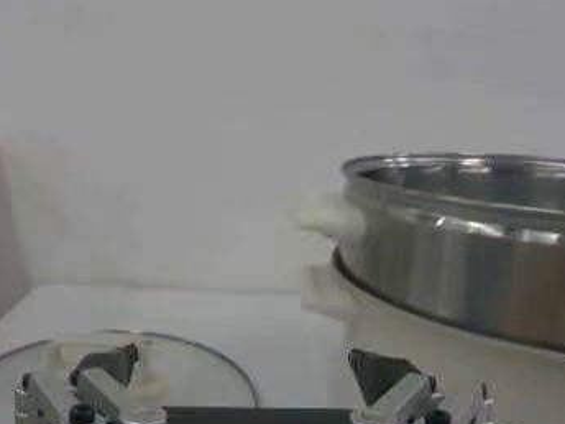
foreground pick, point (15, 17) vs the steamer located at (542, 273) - The steamer located at (542, 273).
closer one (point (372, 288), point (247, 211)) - Point (372, 288).
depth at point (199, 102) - 70.4 centimeters.
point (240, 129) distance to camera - 71.0 centimeters.
